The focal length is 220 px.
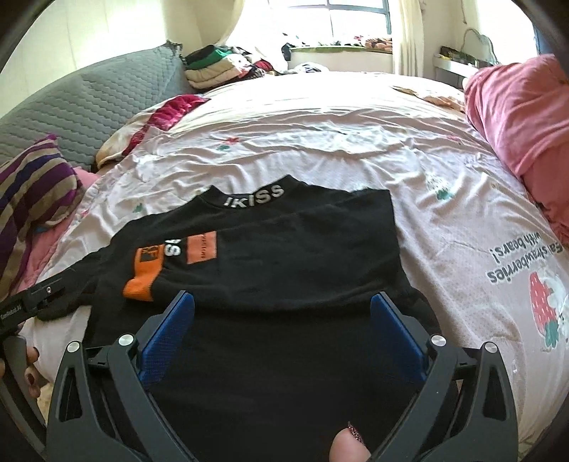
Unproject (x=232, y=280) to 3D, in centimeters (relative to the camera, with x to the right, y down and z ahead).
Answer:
(-5.5, 5.2, 23.1)

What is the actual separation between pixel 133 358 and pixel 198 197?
1.022 ft

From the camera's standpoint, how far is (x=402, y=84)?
2.782ft

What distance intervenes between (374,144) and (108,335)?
556 millimetres

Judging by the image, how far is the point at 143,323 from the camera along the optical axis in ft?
0.646

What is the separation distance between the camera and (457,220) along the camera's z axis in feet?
0.772

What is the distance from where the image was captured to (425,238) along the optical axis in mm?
225

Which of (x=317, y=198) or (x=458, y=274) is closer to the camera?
(x=458, y=274)

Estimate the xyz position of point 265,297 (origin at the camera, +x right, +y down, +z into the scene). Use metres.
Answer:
(-0.017, 0.063, 0.209)

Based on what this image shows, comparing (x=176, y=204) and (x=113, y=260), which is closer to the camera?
(x=113, y=260)

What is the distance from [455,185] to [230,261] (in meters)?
0.376

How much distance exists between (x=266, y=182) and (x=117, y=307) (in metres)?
0.310

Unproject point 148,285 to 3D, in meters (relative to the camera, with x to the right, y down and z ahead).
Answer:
(-0.159, 0.061, 0.218)

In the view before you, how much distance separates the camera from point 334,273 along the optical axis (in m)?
0.218

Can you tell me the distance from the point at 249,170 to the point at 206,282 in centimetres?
25.1

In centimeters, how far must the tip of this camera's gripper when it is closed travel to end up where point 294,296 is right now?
8.4

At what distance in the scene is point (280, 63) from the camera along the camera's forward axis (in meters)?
1.872

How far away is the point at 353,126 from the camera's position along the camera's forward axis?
1.565 feet

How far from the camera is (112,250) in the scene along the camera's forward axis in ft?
0.950

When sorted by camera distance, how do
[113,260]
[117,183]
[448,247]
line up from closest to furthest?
[448,247]
[113,260]
[117,183]

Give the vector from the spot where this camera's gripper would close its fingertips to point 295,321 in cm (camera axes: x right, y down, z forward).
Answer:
(1.1, 4.4, 5.9)

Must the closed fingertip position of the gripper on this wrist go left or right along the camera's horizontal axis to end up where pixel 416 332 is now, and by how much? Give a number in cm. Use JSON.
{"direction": "right", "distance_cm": 5.3}

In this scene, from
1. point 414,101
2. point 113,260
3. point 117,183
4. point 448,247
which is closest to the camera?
point 448,247

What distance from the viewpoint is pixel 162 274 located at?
0.236 m

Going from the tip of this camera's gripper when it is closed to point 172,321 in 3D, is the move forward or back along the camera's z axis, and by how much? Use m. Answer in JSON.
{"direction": "back", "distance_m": 0.042}

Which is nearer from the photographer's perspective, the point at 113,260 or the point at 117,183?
the point at 113,260

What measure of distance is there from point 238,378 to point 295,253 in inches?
5.72
